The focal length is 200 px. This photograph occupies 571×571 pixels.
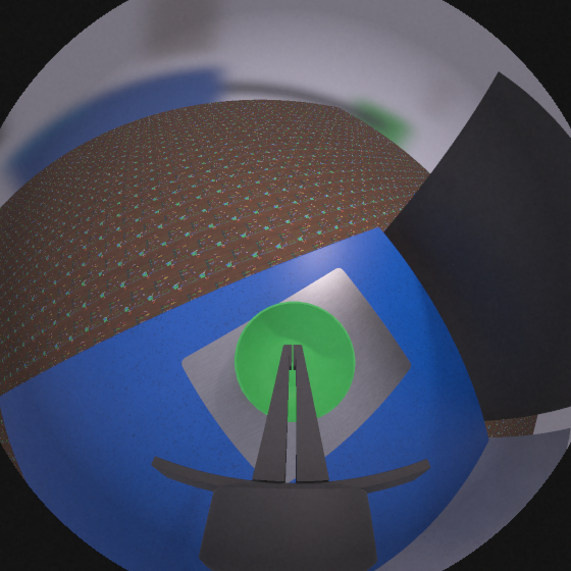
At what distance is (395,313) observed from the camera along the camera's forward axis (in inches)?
15.68

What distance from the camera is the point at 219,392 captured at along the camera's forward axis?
0.894 feet

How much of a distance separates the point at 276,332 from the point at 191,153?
7.330ft

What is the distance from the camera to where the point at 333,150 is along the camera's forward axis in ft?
7.304

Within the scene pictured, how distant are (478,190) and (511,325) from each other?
370 mm

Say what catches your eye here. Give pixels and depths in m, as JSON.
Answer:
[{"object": "bowl", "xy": [318, 350], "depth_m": 0.327}]

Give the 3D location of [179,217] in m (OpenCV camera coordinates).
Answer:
(-0.765, -0.491, 1.276)

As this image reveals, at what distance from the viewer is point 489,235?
306mm

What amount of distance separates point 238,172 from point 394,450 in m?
2.010

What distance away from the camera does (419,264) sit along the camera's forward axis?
0.544 metres

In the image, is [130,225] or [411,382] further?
[130,225]

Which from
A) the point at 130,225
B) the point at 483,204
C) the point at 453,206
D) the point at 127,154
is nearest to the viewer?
the point at 483,204

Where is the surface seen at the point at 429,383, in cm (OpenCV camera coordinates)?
(32.5, 22.2, 33.8)

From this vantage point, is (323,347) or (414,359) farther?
(414,359)

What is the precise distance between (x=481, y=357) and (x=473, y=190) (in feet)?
1.632

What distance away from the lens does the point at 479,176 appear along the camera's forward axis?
0.885ft

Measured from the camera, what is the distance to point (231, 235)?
1.289m

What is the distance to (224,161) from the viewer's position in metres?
1.669
